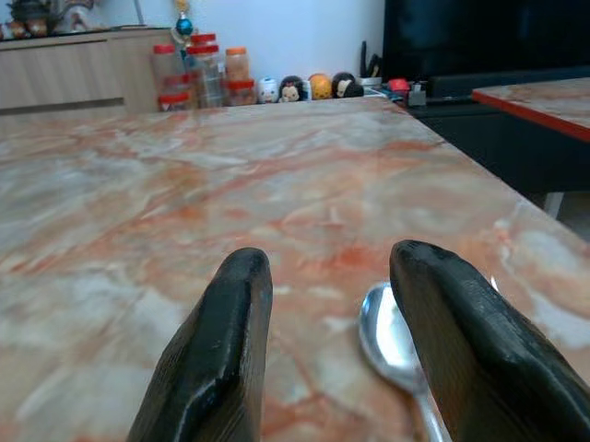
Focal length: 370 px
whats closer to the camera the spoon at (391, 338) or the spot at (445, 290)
The spot at (445, 290).
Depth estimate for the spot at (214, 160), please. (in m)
0.479 m.
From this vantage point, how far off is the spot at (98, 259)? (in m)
0.287 m.
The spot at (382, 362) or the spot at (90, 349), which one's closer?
The spot at (382, 362).
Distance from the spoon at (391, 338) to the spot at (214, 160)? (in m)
0.362 m.
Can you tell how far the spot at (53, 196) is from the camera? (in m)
0.413 m.
